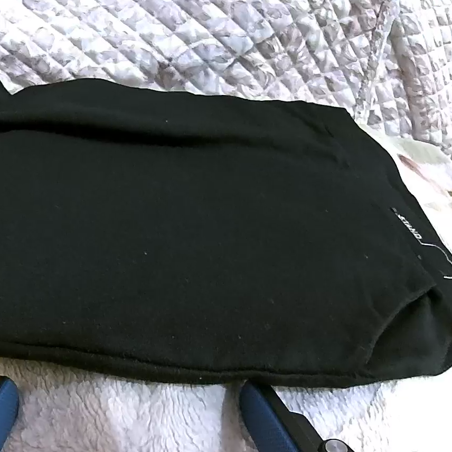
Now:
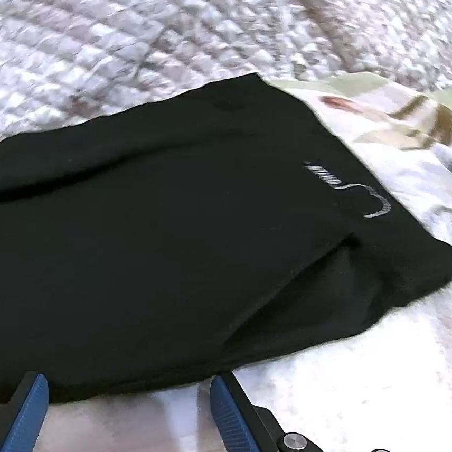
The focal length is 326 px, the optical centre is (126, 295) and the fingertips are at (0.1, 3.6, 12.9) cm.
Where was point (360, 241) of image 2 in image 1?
[440, 296]
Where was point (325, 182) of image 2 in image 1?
[412, 234]
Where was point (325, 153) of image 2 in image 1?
[404, 207]
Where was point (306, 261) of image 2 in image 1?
[406, 299]
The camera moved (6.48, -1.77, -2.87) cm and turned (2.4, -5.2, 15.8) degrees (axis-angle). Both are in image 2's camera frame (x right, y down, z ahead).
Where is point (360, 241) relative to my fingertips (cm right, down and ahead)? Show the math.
In image 1: (440, 296)
Lens distortion: too large to triangulate
Depth: about 13.4 cm
Right of the camera: about 12.0 cm
Down from the camera: about -2.8 cm
Offset = (right, down, depth) - fingertips = (12.0, -2.8, 13.4) - (0.1, 3.6, 12.9) = (11.9, -6.4, 0.5) cm
Between the fingers? no
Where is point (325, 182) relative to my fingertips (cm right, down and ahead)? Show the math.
In image 1: (412, 234)
Lens distortion: too large to triangulate
Depth: about 17.2 cm
Right of the camera: about 12.8 cm
Down from the camera: about -7.2 cm
Offset = (right, down, depth) - fingertips = (12.8, -7.2, 17.2) - (0.1, 3.6, 12.9) = (12.7, -10.8, 4.3) cm
Between the fingers? no
